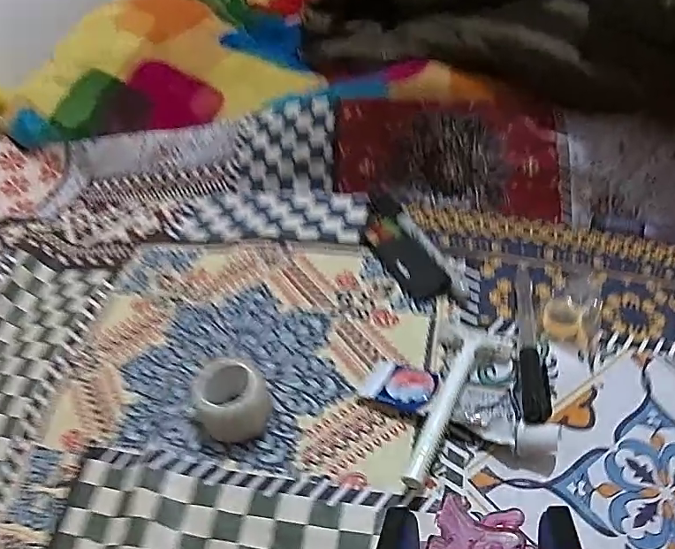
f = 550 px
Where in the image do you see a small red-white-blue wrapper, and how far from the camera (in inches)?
(405, 385), 10.5 inches
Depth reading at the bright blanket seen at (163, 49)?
Approx. 24.7 inches.
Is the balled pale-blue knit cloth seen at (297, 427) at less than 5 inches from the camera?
No balled pale-blue knit cloth visible.
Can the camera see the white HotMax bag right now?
No.
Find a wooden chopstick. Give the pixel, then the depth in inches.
No wooden chopstick visible.
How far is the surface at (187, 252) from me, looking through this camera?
Approx. 15.2 inches.
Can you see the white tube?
Yes.
